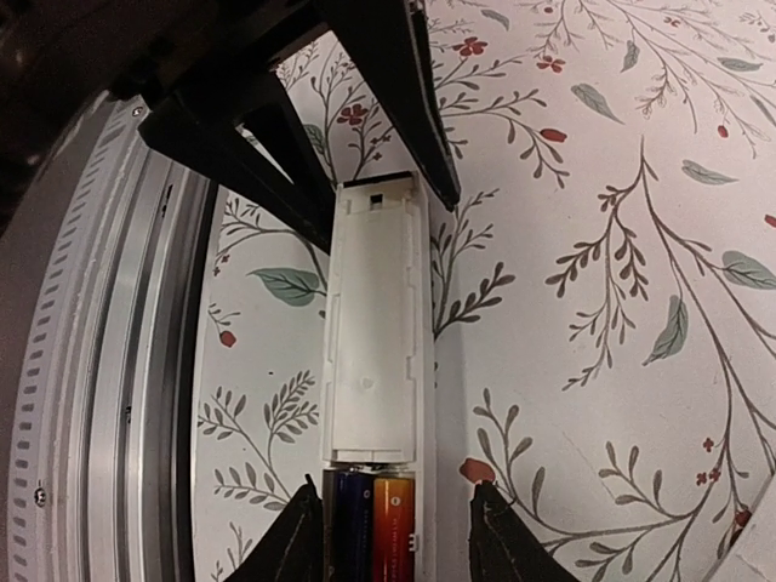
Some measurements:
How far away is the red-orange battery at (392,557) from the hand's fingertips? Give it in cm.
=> Around 1.5 centimeters, I'd say.
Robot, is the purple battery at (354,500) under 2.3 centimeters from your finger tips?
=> Yes.
